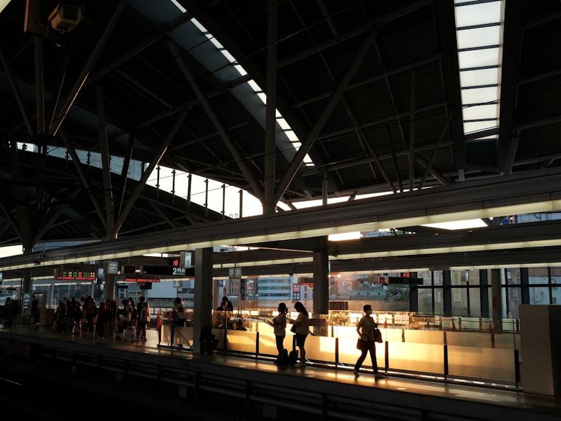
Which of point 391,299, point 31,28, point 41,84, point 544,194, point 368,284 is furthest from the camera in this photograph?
point 368,284

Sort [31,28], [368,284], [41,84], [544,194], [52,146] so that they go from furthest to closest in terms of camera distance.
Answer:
[368,284] → [52,146] → [41,84] → [544,194] → [31,28]

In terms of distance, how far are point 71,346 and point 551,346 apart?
49.7 ft

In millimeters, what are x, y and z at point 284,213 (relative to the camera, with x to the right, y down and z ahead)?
(123, 88, 14672)

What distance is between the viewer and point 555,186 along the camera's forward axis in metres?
9.69

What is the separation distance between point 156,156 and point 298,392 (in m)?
19.0

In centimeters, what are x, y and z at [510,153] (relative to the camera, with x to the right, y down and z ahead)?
(966, -238, 2209)

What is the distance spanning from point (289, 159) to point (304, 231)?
14.6 m

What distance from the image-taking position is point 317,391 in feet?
34.9

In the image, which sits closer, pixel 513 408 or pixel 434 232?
pixel 513 408

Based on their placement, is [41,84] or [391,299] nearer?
[41,84]

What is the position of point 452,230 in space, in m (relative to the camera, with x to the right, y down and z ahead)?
(6.71, 0.77, 20.61)

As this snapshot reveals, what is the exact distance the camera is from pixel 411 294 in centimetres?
3873

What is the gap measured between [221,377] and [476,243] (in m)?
11.8

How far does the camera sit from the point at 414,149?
2505 centimetres

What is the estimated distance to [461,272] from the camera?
1445 inches

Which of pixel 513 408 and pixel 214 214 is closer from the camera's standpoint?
pixel 513 408

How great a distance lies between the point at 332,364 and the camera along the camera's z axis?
13287 millimetres

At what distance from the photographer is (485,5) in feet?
56.4

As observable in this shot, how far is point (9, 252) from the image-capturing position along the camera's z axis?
207ft

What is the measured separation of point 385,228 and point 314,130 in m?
6.03

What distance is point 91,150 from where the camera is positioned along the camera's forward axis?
109 ft

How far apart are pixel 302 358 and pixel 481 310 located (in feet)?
82.7
